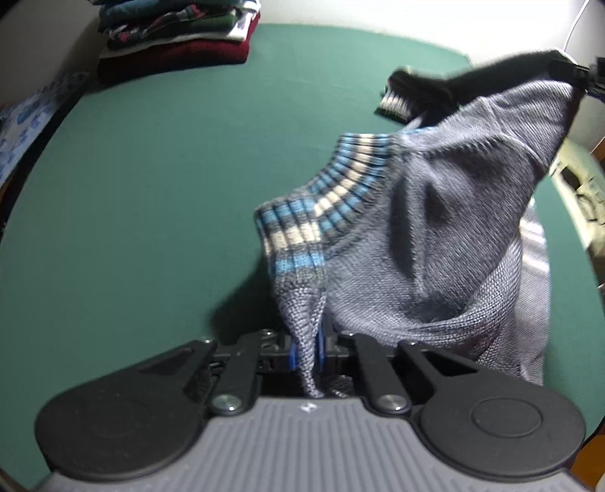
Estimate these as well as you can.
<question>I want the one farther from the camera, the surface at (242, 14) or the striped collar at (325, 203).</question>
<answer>surface at (242, 14)</answer>
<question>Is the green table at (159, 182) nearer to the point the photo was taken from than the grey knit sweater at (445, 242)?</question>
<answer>No</answer>
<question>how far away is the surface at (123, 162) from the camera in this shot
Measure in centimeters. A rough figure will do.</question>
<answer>26</answer>
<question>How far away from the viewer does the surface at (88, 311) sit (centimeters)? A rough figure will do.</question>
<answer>18</answer>
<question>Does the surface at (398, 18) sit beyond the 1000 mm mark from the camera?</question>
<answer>No</answer>
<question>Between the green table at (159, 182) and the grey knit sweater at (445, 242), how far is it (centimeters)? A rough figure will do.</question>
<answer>26</answer>
